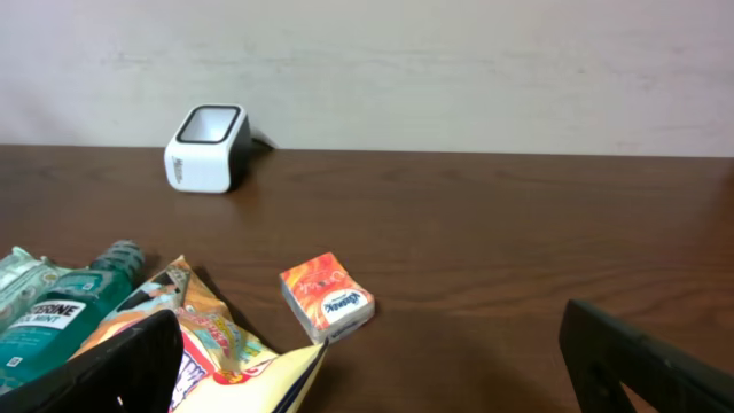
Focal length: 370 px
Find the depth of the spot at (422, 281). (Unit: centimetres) 35.1 cm
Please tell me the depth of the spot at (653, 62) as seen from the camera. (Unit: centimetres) 52.2 cm
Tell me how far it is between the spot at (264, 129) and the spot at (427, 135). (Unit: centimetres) 26.4 cm
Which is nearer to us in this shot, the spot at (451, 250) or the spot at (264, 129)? The spot at (451, 250)
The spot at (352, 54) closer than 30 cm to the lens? No
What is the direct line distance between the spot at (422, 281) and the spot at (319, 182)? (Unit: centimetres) 22.9 cm
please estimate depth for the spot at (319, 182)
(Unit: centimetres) 51.9 cm
